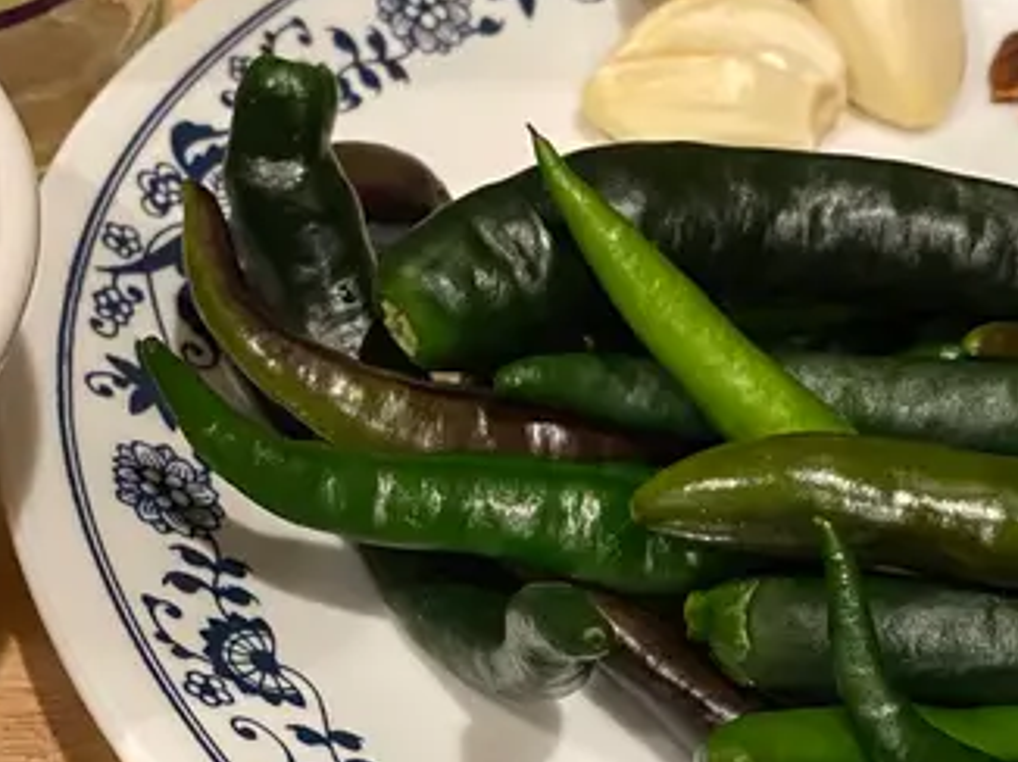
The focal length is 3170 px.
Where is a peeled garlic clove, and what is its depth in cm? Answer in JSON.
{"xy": [710, 101], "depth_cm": 35.4}
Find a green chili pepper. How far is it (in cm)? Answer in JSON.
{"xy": [879, 257], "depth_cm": 31.2}
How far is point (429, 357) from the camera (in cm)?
30.8
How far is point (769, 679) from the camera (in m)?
0.286
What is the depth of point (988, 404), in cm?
29.9
